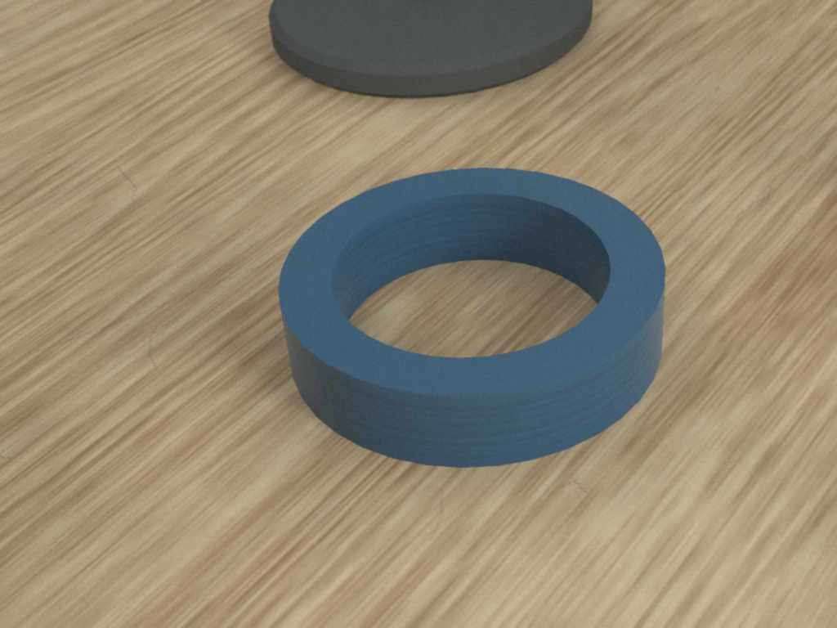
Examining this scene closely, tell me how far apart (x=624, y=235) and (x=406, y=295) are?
0.068 metres

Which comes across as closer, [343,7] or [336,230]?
[336,230]

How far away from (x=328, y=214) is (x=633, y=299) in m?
0.096

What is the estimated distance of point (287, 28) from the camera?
1.685 ft

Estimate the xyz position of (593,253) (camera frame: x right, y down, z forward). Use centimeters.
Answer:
(4.9, -1.7, 37.5)

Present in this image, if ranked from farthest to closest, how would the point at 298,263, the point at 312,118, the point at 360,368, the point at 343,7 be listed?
1. the point at 343,7
2. the point at 312,118
3. the point at 298,263
4. the point at 360,368

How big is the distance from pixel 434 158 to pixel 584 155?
0.051 meters

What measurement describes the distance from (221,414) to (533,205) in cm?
10.9

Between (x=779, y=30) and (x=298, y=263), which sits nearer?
(x=298, y=263)

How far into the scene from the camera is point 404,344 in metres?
0.375

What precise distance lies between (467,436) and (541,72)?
21.3 cm

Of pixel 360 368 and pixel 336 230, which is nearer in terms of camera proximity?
pixel 360 368

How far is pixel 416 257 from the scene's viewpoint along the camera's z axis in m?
0.400

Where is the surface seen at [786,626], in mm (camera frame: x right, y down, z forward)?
(80, 68, 287)

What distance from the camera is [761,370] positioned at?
35.4 centimetres

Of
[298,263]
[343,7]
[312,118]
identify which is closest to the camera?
[298,263]

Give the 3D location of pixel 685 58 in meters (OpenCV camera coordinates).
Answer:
(0.101, -0.096, 0.498)

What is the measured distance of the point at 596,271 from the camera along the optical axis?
0.376 metres

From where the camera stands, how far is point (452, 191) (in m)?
0.392

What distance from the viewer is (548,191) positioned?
0.388m

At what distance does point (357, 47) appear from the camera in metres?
0.495

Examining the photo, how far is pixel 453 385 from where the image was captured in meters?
0.322

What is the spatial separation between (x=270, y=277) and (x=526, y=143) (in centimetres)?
10.9
